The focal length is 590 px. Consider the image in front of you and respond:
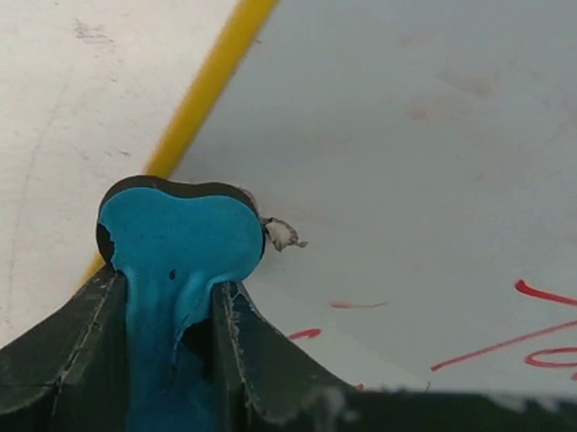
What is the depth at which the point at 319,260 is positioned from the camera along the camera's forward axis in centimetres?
16.0

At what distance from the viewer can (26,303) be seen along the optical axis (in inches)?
8.39

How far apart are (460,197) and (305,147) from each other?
0.041m

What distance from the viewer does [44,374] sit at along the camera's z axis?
79 mm

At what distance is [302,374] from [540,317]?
4.47 inches

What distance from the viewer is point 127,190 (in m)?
0.122

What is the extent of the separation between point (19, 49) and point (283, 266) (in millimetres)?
176

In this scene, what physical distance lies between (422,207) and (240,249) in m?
0.050

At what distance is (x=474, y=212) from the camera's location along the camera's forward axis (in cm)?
15.4

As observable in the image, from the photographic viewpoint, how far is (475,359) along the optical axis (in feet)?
0.622

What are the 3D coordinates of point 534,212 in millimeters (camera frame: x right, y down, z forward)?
(59, -1, 156)

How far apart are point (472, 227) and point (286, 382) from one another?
8.8 centimetres

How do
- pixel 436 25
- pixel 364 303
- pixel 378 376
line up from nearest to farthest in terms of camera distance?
pixel 436 25 → pixel 364 303 → pixel 378 376

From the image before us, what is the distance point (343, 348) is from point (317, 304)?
2.1 cm

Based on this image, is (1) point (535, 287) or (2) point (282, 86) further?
(1) point (535, 287)

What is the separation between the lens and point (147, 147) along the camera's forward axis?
27.0 centimetres

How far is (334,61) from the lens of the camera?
0.409ft

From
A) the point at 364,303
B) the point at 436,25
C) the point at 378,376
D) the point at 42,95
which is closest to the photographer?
the point at 436,25

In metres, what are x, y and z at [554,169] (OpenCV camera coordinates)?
(0.061, -0.011, 0.148)

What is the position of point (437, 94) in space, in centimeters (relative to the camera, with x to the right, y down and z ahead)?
(3.1, -2.6, 13.2)

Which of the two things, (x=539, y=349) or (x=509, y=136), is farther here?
(x=539, y=349)

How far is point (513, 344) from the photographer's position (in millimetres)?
186
